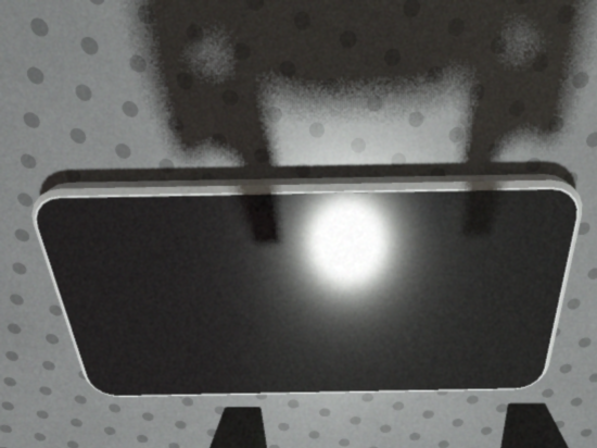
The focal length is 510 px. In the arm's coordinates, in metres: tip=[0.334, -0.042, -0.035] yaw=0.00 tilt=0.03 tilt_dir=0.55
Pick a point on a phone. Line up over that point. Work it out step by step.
Phone: at (310, 282)
Going straight down, the gripper lands at: (370, 295)
Error right in the image ≈ -0.017 m
Error up in the image ≈ 0.005 m
Image right, in the arm's axes = (cos(yaw), sin(yaw)) = (cos(0.00), sin(0.00)) = (1.000, 0.000)
Image up, in the arm's axes = (-sin(yaw), cos(yaw)) = (0.000, 1.000)
Move = error right * image right + error up * image up = -0.017 * (1.000, 0.000) + 0.005 * (0.000, 1.000) = (-0.017, 0.005) m
Goal = tip + move = (0.334, -0.042) + (-0.017, 0.005) = (0.317, -0.037) m
Length of the move = sqrt((-0.017)^2 + 0.005^2) = 0.018 m
Lined up before the move (within 0.02 m)? 0.018 < 0.02, so yes
